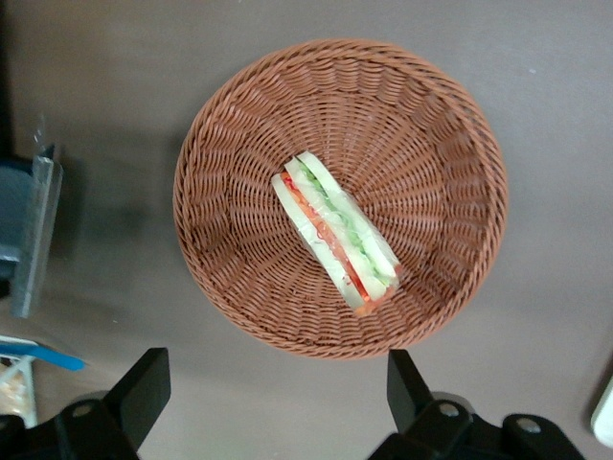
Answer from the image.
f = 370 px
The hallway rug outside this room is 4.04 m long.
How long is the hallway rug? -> 4.04 m
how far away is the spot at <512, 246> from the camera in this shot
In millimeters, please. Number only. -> 380
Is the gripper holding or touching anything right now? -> No, its black jaws are open and don't appear to be holding or touching anything.
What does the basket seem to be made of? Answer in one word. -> Wicker
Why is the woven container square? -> It isn't square; the woven container is round.
